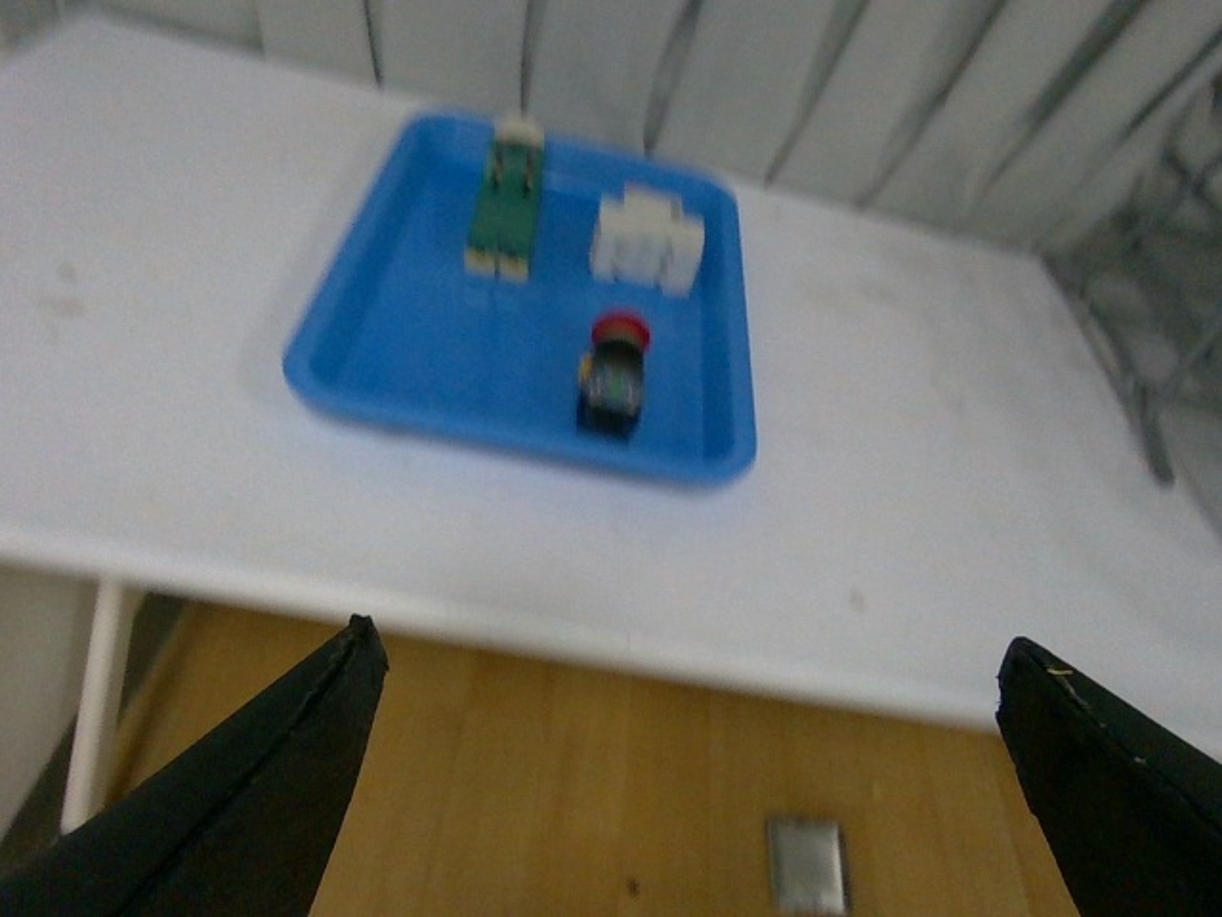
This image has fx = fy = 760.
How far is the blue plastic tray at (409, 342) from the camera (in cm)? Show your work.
Physical size: about 25.9 cm
Edges: (339, 255), (744, 332)
Size in the image = sqrt((744 - 339)^2 + (332 - 255)^2) = 412 px
Distance from the camera = focal length * physical size / size in the image = 760 * 25.9 / 412 = 47.8 cm
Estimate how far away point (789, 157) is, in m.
0.662
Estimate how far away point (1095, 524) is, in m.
0.515
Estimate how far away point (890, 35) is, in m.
0.566
